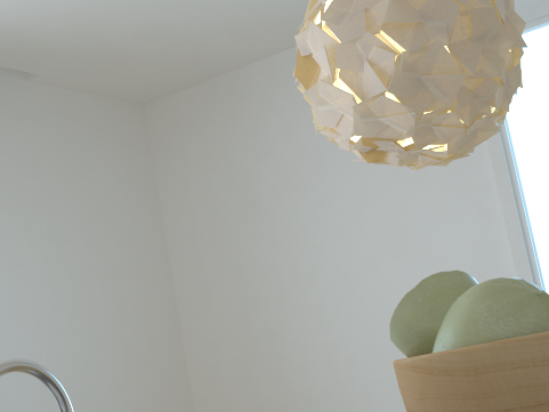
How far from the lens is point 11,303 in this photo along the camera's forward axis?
4.44 meters

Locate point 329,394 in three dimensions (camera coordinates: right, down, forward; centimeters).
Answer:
(26, 91, 485)

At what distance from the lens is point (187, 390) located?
17.3ft

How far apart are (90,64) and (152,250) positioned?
1.08 m

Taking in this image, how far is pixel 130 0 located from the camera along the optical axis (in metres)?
4.12

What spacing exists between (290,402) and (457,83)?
279 centimetres

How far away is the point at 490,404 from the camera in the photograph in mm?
624

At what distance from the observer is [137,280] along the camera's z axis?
5.17 m

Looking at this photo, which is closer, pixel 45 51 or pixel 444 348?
pixel 444 348

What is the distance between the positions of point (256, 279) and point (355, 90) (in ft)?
8.62

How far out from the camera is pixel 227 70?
206 inches

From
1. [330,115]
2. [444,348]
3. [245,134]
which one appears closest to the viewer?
[444,348]

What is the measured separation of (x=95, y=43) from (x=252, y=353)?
5.64ft

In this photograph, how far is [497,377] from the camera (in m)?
0.62

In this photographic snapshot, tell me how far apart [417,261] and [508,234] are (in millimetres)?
475

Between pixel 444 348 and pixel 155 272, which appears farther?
pixel 155 272

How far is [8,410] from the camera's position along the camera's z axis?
4278 millimetres

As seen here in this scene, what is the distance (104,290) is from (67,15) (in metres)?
1.43

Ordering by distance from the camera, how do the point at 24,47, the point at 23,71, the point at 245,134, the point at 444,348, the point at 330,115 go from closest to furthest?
the point at 444,348
the point at 330,115
the point at 24,47
the point at 23,71
the point at 245,134

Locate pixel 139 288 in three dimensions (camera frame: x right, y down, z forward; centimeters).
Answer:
(-69, 42, 516)

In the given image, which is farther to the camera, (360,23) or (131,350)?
(131,350)

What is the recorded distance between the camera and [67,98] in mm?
5068

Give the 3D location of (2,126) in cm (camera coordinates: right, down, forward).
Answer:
(-124, -37, 465)
